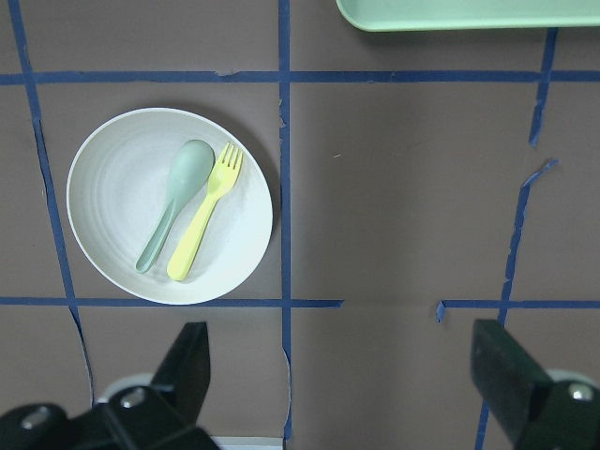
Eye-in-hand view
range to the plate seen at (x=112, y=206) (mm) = 441
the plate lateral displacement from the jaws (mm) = left by 214
